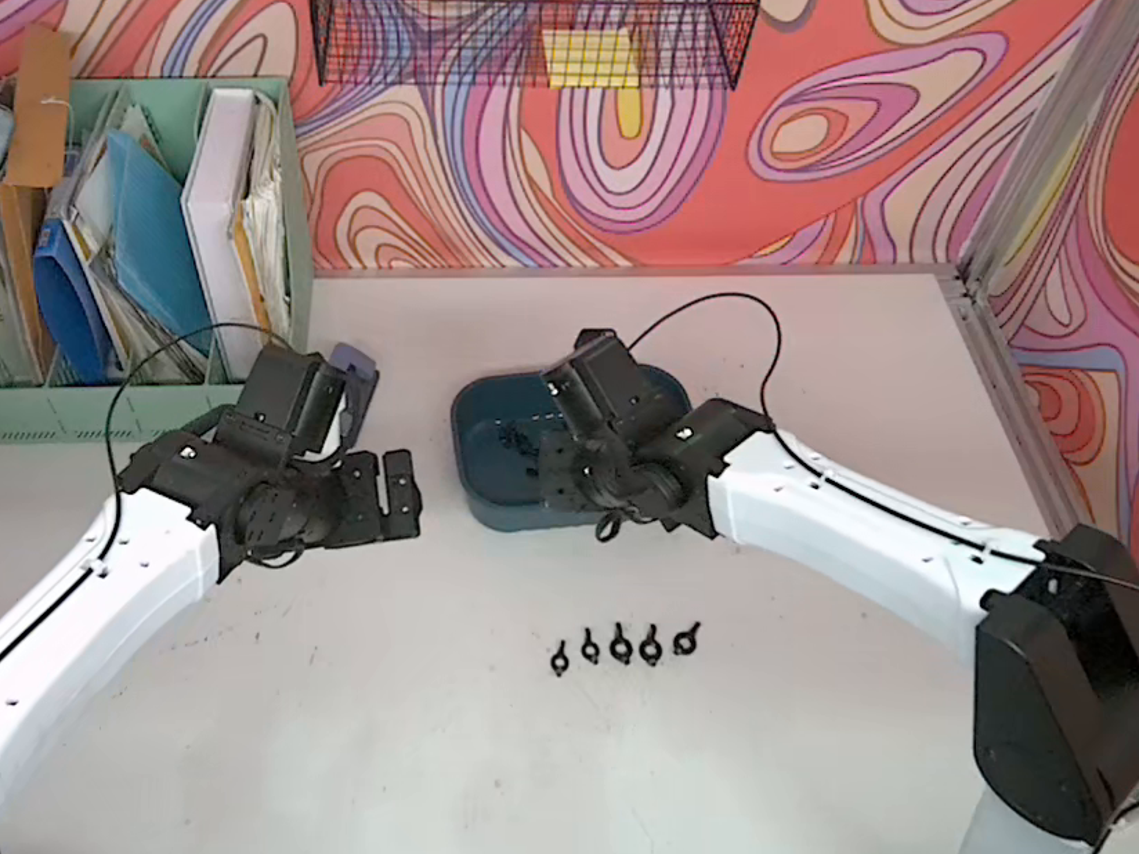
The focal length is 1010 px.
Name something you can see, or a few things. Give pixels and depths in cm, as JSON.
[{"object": "blue folder", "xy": [161, 278], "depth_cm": 97.9}, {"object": "brown cardboard folder", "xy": [39, 123], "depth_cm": 89.9}, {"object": "yellow sticky note pad", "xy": [579, 65], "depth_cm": 84.4}]
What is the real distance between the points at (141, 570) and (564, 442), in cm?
38.7
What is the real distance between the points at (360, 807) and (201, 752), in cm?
14.7
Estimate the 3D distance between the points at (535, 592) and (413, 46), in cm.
56.0
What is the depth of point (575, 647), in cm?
92.4
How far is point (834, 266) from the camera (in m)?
1.27
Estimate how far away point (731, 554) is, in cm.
99.5
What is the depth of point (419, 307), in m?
1.24
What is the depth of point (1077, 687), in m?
0.47
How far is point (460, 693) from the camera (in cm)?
91.2
